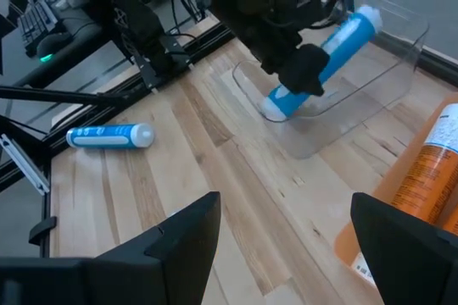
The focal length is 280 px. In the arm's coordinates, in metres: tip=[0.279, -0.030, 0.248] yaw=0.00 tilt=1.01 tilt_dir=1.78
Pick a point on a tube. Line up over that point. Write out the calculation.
Tube: at (456, 135)
Where the gripper would land: (341, 297)
Offset right in the image ≈ 0.146 m
Offset up in the image ≈ 0.133 m
Image right, in the arm's axes = (cos(yaw), sin(yaw)) = (cos(0.00), sin(0.00)) = (1.000, 0.000)
Image up, in the arm's axes = (-sin(yaw), cos(yaw)) = (0.000, 1.000)
Move = offset right × image right + offset up × image up = 0.146 × (1.000, 0.000) + 0.133 × (0.000, 1.000) = (0.146, 0.133) m
Target = tip + move = (0.279, -0.030) + (0.146, 0.133) = (0.425, 0.103) m
Length of the move = √(0.146² + 0.133²) = 0.197 m
Lined up to begin with (within 0.02 m)? 0.197 ≥ 0.02, so no
